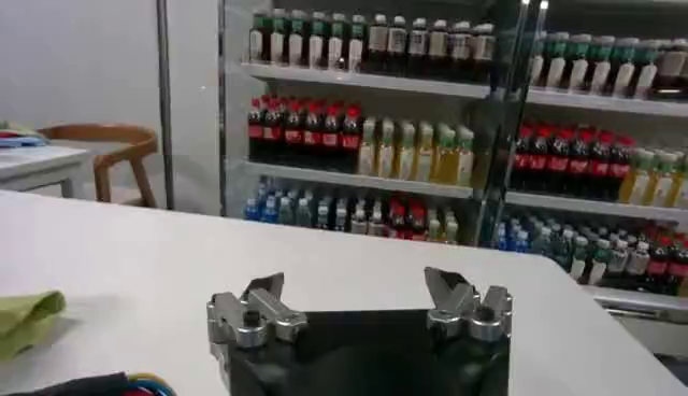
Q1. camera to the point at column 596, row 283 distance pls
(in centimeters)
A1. About 135.0 cm from the camera.

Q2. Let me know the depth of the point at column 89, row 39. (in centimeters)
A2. About 192.1 cm from the camera.

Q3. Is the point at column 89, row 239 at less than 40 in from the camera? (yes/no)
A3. Yes.

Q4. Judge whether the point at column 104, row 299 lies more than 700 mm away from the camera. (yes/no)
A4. No.

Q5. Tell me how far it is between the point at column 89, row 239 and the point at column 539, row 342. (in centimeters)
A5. Close to 62.2 cm.

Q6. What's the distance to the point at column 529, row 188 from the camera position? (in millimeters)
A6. Approximately 1322 mm.

